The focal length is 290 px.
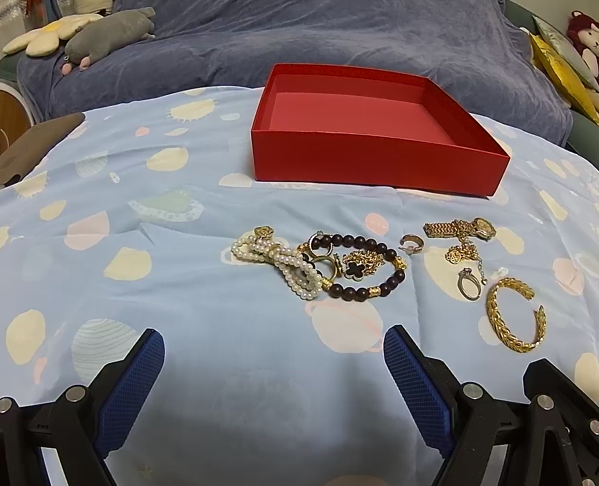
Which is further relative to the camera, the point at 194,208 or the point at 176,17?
the point at 176,17

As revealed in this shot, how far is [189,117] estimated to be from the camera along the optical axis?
1.122 ft

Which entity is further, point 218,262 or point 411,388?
point 218,262

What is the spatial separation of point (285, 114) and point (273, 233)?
21.5 cm

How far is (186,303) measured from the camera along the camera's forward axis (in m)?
0.163

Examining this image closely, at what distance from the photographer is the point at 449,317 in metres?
0.168

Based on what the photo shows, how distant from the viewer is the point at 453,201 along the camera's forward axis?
243mm

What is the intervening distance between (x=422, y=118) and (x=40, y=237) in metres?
0.483

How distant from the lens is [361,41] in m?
0.789

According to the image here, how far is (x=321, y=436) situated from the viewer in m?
0.119

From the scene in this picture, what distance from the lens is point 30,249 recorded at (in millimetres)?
184

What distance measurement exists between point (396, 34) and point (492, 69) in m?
0.400

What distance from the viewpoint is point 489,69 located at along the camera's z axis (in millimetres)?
787

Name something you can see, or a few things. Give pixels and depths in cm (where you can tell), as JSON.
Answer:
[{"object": "beaded bracelet", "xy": [364, 266]}, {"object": "soft printed cotton sheet", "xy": [132, 294], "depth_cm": 15.8}]

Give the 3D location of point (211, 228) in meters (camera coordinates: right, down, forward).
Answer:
(-0.064, -0.011, 0.205)

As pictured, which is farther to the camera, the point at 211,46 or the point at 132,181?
the point at 211,46

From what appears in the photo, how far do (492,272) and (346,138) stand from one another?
6.16 inches

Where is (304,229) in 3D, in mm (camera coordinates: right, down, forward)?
(3, -10, 208)
